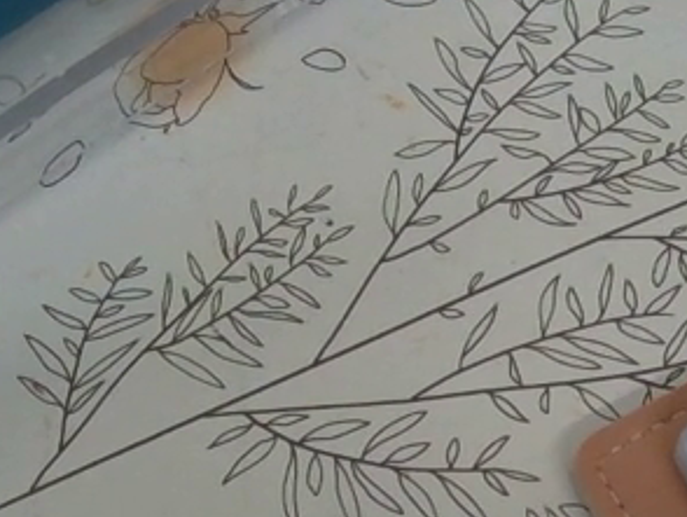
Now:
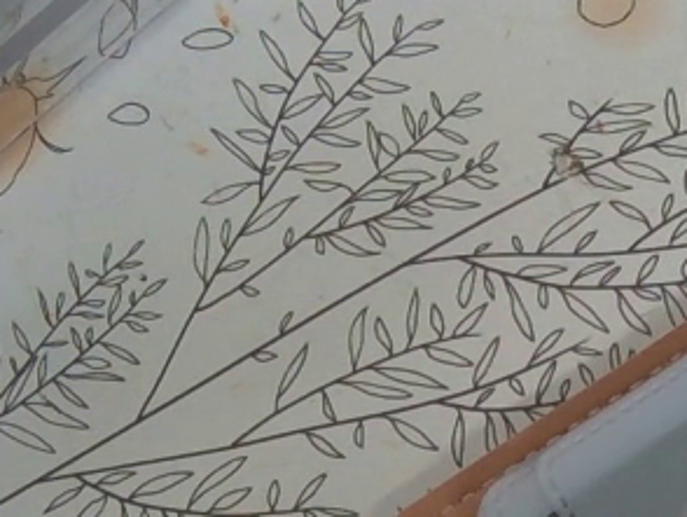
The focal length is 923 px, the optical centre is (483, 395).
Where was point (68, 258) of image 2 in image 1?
[251, 195]
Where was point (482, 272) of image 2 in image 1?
[678, 254]
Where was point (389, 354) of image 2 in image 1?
[579, 324]
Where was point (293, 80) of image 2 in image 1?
[495, 47]
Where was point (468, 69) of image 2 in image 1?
[672, 56]
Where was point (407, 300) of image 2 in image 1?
[601, 273]
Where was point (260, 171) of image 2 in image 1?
[457, 131]
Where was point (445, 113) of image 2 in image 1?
[647, 96]
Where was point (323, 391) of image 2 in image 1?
[510, 354]
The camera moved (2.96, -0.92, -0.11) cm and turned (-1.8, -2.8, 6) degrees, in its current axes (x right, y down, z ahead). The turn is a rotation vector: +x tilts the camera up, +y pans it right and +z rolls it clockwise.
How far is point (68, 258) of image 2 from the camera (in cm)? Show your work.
In image 1: (251, 195)
Lens distortion: small
Without the rotation = (251, 195) rotated by (1.8, 2.8, -6) degrees = (276, 190)
Shift in x = 276 - 68 = 208 px
Pixels from centre = 276 - 483 = -207 px
Depth = (focal length * move right - pixels from centre * move ahead) / shift = (923 * 2.96 - (-207) * (-0.11)) / 208 = (2732.08 - 22.77) / 208 = 2709.31 / 208 = 13.0 cm
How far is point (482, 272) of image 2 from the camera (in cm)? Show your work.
In image 1: (678, 254)
Lens distortion: small
Without the rotation = (678, 254) rotated by (1.8, 2.8, -6) degrees = (709, 200)
Shift in x = 709 - 482 = 227 px
Pixels from centre = 709 - 483 = 226 px
Depth = (focal length * move right - pixels from centre * move ahead) / shift = (923 * 2.96 - 226 * (-0.11)) / 227 = (2732.08 - (-24.86)) / 227 = 2756.94 / 227 = 12.1 cm
